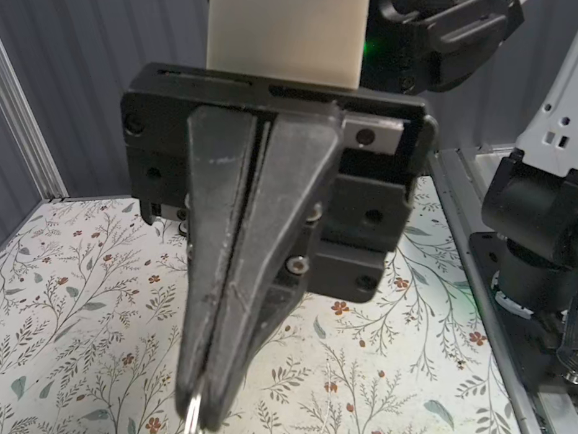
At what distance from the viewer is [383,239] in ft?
0.520

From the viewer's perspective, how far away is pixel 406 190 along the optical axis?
6.01 inches

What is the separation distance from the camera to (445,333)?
1.531 feet

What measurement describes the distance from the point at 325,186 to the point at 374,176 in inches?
1.30

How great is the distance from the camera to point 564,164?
1.255ft

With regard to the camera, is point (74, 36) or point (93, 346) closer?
point (93, 346)

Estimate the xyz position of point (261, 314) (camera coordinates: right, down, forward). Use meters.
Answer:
(-0.010, 0.029, 0.133)

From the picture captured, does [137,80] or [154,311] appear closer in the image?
[137,80]

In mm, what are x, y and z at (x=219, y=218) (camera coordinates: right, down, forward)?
(-19, 1, 108)

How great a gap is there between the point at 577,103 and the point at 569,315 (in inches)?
6.75

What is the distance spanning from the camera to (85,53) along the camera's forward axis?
0.673 m

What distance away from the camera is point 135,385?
0.426m

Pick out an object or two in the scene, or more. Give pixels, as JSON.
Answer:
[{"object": "small ring", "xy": [191, 433]}]

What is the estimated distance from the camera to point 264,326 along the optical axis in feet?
0.427

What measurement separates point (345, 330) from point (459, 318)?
4.46 inches

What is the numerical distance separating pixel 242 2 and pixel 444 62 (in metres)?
0.122

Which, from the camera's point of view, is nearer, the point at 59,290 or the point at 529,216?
the point at 529,216

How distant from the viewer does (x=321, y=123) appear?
12.5 centimetres
